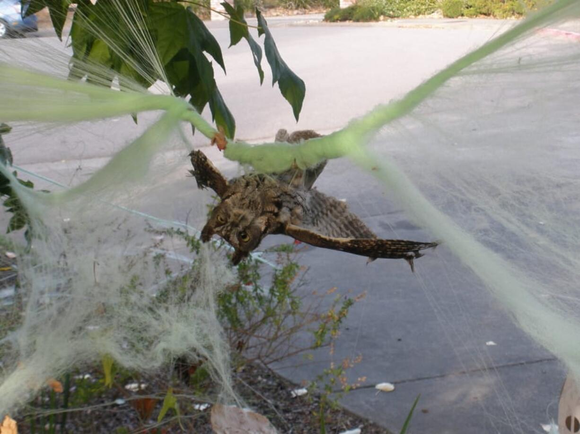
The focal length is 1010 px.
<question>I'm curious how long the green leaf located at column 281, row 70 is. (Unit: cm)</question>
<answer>12.0 centimetres.</answer>
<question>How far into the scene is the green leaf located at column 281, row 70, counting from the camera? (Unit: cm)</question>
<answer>102.5 centimetres.</answer>
